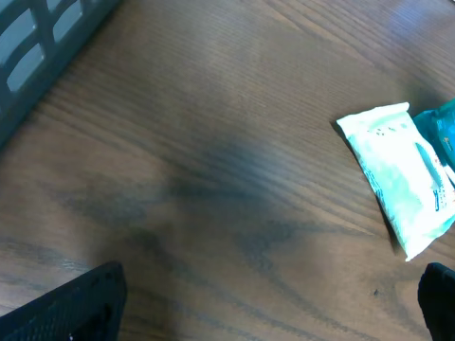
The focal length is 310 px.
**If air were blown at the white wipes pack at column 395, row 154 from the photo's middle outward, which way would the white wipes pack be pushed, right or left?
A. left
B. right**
B.

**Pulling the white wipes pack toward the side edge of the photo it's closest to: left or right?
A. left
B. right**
B.

